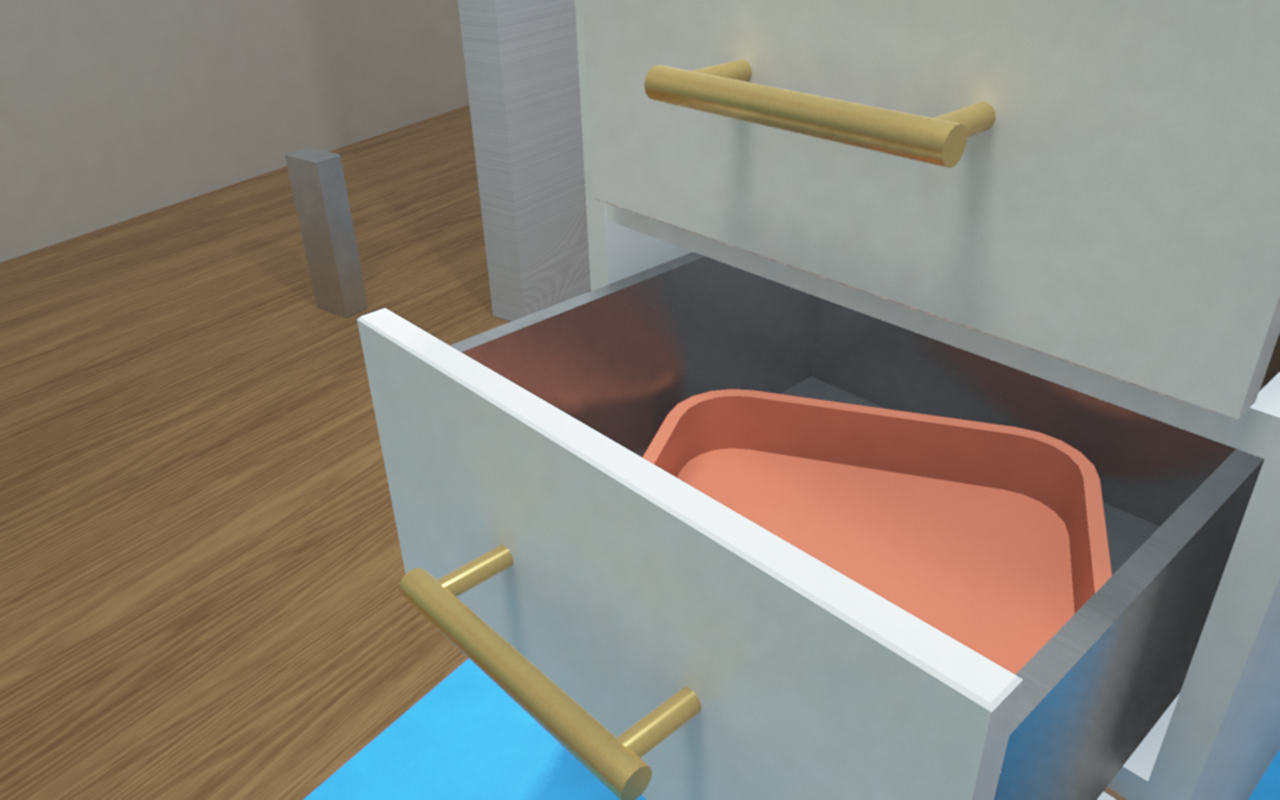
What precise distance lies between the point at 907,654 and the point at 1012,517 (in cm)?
25.6

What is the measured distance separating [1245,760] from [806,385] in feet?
0.868

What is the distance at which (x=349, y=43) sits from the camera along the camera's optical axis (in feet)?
12.546

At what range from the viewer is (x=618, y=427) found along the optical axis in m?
0.454

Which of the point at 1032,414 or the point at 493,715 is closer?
the point at 1032,414

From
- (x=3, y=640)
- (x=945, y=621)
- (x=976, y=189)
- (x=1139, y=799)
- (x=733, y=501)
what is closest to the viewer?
(x=976, y=189)

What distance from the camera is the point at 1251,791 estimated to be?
483 millimetres

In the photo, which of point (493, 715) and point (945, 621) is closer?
point (945, 621)

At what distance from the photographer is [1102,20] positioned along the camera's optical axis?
0.767 feet

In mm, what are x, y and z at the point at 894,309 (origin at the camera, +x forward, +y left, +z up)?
(326, -86, 30)

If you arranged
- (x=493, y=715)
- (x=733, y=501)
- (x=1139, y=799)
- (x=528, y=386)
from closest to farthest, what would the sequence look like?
(x=1139, y=799), (x=528, y=386), (x=733, y=501), (x=493, y=715)

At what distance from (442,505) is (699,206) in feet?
0.476

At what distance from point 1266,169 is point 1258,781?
0.405m

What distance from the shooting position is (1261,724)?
38.5 cm

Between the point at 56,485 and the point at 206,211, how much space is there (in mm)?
1639

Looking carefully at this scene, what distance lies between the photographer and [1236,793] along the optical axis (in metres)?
0.424

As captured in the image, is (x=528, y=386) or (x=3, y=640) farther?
(x=3, y=640)

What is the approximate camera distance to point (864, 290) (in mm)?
317

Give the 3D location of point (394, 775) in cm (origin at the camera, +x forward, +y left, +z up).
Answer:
(51.2, 13.0, -19.8)

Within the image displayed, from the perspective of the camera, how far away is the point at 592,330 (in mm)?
419

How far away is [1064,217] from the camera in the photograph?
0.258m

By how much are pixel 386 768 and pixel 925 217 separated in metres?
0.403

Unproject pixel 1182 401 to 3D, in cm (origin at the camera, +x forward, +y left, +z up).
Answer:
(25.4, -14.2, 0.0)
